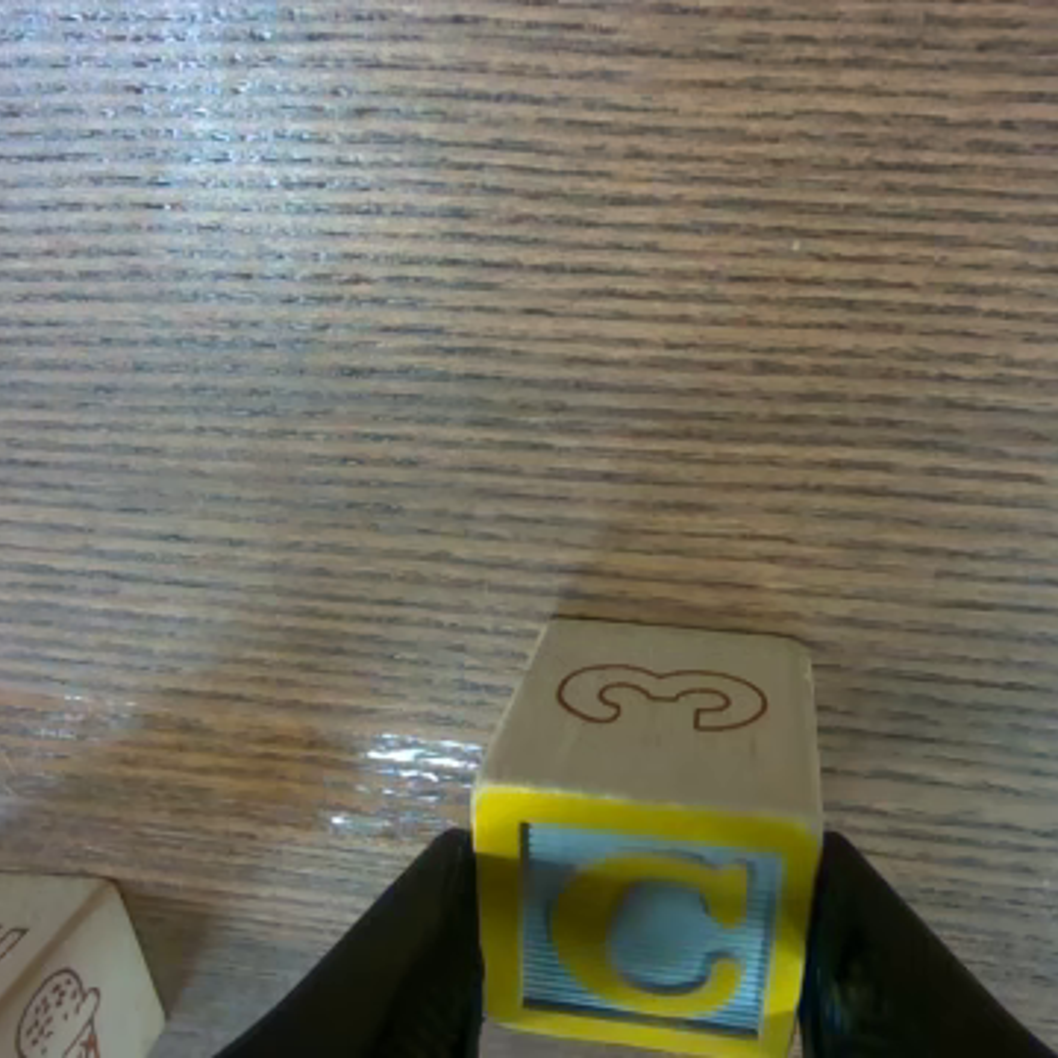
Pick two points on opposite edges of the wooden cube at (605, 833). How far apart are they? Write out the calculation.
True span: about 2.9 cm
Edge pixels: (475, 822), (818, 852)
Span in pixels = sqrt((818 - 475)^2 + (852 - 822)^2) = 344 px
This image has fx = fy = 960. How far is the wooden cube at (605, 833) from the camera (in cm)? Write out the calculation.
Distance = focal length * true span / span in pixels = 960 * 2.9 / 344 = 8.1 cm
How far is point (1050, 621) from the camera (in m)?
0.100
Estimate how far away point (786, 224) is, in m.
0.089
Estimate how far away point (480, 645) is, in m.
0.111
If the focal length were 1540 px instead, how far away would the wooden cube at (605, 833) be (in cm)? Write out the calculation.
Distance = focal length * true span / span in pixels = 1540 * 2.9 / 344 = 13.0 cm
